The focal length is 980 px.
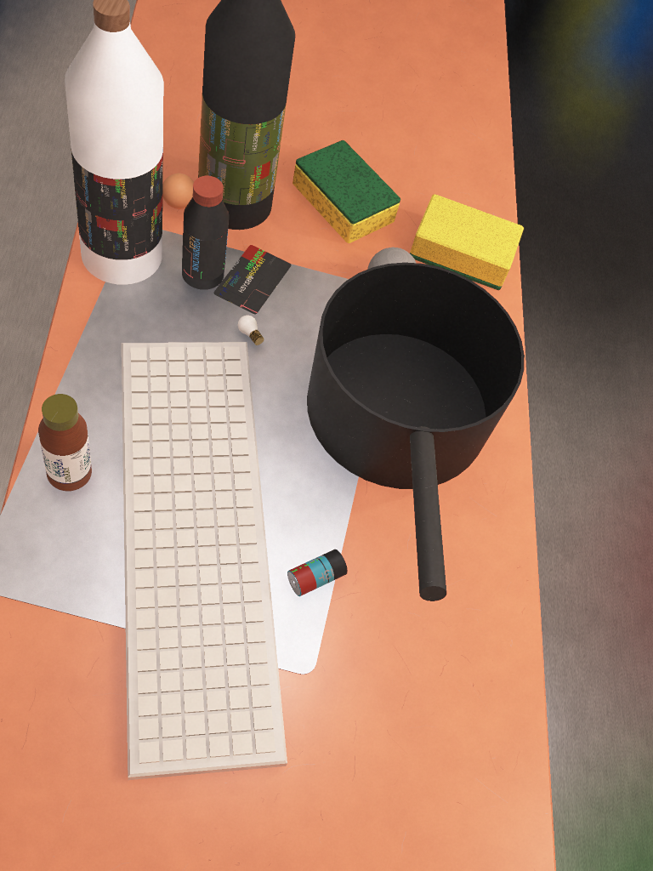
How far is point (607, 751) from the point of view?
5.299ft

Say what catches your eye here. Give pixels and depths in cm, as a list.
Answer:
- bulb [250,329]: 104.2 cm
- card [252,279]: 109.8 cm

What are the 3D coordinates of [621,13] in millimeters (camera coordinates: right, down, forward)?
(811, -1162, 2710)

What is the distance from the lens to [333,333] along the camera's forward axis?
3.351ft

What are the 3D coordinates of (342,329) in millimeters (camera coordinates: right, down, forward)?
(17, -111, 1034)

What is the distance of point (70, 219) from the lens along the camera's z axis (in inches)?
80.19

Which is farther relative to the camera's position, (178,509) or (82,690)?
(178,509)

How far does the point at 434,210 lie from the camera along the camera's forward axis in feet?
3.748

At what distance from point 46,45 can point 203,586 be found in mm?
1842

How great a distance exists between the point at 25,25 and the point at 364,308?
1.715m

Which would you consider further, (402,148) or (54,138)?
(54,138)

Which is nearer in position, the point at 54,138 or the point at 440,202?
the point at 440,202

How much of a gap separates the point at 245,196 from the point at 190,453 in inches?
12.47

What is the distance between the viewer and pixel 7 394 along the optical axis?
179.9cm

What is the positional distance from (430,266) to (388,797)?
1.656ft

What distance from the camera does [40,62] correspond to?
2.269 metres

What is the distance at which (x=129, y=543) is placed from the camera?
2.945 feet

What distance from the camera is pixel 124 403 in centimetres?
97.4
